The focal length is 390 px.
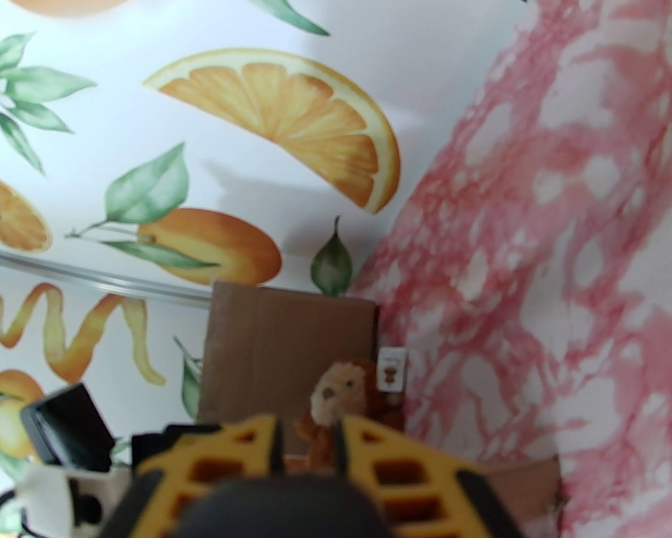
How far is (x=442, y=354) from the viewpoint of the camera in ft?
1.203

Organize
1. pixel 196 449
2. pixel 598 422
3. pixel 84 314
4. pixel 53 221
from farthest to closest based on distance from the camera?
1. pixel 84 314
2. pixel 53 221
3. pixel 598 422
4. pixel 196 449

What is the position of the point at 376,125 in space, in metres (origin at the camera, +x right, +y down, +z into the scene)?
(0.049, -0.168, 0.429)

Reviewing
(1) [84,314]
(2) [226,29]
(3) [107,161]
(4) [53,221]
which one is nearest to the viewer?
(2) [226,29]

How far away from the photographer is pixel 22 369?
0.620 m

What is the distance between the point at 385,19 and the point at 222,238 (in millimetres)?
457

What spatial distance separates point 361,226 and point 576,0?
46.8 centimetres

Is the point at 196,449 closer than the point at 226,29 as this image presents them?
Yes

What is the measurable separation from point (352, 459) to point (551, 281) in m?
0.221

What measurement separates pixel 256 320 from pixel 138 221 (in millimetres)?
297

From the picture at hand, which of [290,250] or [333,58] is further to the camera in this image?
[290,250]

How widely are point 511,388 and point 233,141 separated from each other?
410 millimetres

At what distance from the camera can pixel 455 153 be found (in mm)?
390

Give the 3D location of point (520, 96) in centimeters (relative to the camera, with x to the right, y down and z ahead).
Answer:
(16.3, -14.5, 27.8)

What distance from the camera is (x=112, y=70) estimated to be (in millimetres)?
337

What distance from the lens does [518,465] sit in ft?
0.631

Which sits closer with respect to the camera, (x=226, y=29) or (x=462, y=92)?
(x=226, y=29)

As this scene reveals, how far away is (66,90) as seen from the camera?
0.349 meters

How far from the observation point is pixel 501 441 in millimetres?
251

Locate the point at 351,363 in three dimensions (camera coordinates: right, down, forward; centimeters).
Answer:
(1.9, 11.2, 45.0)

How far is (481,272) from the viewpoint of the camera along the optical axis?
0.322 metres

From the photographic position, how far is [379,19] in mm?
308

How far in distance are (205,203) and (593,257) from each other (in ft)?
1.708
